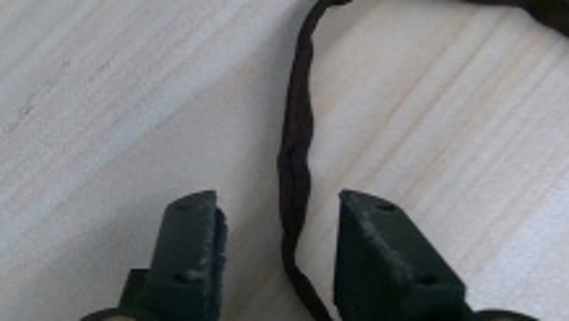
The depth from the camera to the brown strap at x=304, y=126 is 12.5 centimetres.
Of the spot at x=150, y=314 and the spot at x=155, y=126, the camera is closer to the spot at x=150, y=314.
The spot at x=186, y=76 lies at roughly 12.7 centimetres from the camera.
